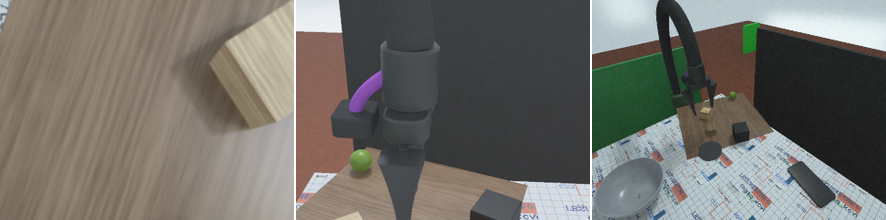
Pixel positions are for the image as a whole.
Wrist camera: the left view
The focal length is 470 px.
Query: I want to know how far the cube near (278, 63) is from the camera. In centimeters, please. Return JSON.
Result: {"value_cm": 20.2}
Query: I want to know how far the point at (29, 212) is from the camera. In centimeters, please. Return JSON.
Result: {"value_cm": 23.0}
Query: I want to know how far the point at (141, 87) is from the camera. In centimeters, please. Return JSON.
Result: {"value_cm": 24.0}
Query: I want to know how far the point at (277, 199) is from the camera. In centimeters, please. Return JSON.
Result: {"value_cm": 23.6}
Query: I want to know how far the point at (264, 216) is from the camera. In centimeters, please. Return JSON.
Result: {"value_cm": 23.4}
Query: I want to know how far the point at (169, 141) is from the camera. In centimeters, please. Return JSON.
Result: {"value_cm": 23.7}
